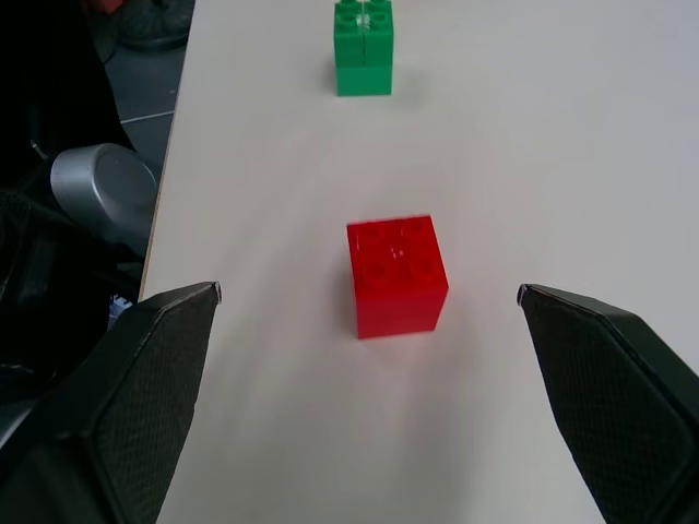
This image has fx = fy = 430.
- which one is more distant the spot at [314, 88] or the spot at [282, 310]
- The spot at [314, 88].
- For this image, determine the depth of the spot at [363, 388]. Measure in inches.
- It's about 6 inches away.
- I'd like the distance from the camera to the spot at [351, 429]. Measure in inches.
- I'd say 6 inches.
